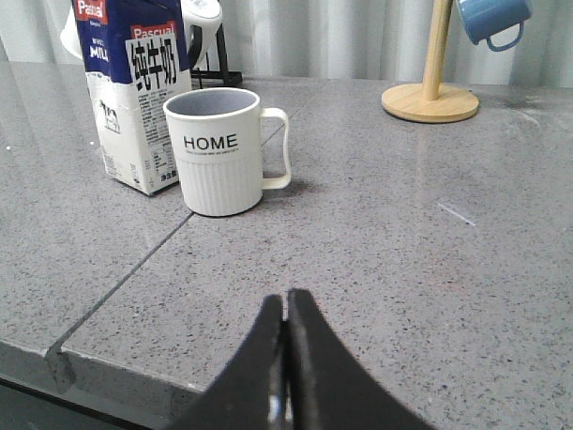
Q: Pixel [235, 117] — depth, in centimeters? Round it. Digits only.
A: 37
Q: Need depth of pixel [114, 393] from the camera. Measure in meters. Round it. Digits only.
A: 0.30
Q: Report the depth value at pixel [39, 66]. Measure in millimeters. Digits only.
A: 932
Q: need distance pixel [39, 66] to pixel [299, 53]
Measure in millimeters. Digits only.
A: 540
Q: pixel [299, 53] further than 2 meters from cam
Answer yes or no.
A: no
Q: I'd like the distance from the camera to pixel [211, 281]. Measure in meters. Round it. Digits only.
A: 0.34
